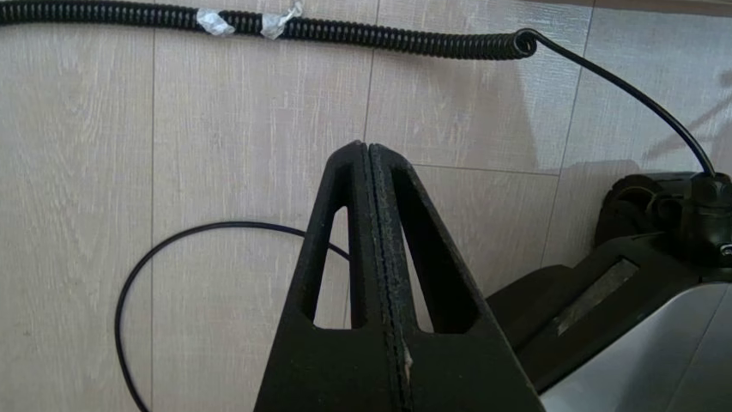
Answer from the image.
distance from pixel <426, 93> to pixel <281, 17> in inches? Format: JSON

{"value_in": 6.0}

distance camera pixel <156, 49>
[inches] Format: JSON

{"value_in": 19.6}

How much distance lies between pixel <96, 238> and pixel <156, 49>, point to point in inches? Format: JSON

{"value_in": 8.1}

